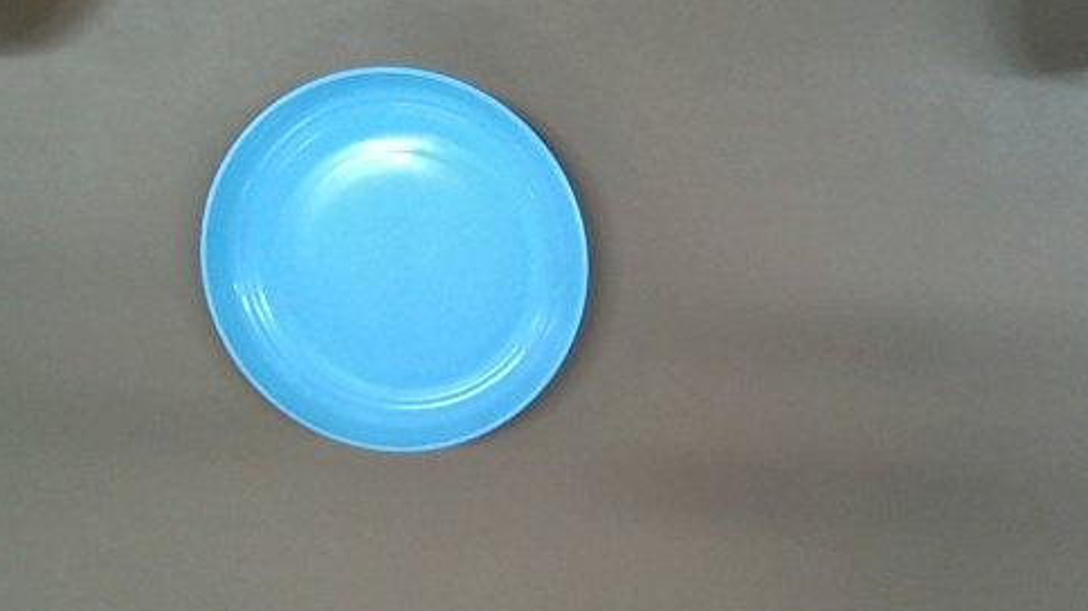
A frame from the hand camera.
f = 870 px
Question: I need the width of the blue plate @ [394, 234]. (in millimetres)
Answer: 198 mm wide.

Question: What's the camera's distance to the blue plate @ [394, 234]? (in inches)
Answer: I'd estimate 18.2 in.

